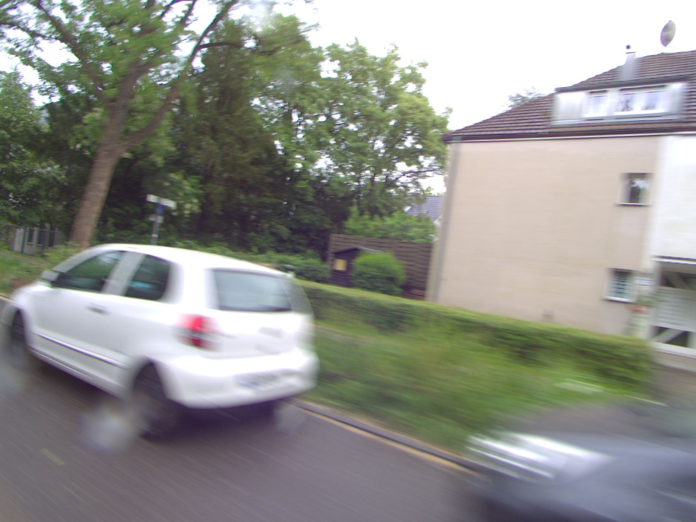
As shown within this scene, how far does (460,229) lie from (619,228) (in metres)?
4.71

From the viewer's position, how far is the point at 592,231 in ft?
39.9

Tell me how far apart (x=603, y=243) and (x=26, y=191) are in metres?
27.5

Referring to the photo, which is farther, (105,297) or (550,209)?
(550,209)

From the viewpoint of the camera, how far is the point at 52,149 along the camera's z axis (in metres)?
17.7

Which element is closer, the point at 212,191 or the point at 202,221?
the point at 212,191

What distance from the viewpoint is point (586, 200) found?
12.3 metres

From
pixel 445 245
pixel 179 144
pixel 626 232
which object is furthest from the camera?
pixel 179 144

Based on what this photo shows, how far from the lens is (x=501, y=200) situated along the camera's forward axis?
13.8 meters

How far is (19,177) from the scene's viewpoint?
83.2ft

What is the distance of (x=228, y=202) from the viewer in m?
20.5

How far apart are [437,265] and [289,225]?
35.4ft

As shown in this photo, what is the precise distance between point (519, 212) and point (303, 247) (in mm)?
14325

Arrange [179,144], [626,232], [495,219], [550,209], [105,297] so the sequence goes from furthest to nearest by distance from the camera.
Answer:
[179,144]
[495,219]
[550,209]
[626,232]
[105,297]

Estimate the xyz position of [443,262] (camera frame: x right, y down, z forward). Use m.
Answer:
(3.33, 0.04, 14.82)

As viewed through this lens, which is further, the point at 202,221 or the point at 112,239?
the point at 202,221

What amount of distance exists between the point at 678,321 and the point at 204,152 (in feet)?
58.8

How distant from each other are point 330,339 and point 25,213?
85.5ft

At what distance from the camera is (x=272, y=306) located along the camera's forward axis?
14.2 ft

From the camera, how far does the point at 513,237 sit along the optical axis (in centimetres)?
1347

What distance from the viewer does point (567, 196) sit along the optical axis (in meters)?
12.6

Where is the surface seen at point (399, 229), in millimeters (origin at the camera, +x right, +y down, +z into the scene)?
(2646, -1543, 22009)

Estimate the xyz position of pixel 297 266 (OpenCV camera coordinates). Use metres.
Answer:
(-2.06, 0.22, 17.98)
